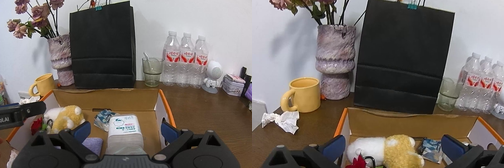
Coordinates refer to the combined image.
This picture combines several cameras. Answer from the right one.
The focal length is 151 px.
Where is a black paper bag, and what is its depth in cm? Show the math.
Position in the image: (402, 60)
Edge pixels: (358, 50), (445, 65)
Apparent size = √((445 − 358)² + (65 − 50)²) = 88 px
Real size ≈ 25.7 cm
Distance from the camera = focal length × real size ÷ apparent size = 151 × 25.7 ÷ 88 = 44.1 cm
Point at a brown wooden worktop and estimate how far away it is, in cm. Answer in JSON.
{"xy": [313, 125], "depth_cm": 34.1}
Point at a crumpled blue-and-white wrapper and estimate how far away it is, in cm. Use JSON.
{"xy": [430, 148], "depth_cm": 29.9}
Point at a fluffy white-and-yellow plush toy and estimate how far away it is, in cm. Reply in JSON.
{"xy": [394, 154], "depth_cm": 22.6}
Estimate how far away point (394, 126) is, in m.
0.334
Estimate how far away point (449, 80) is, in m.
0.552
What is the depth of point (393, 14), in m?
0.380
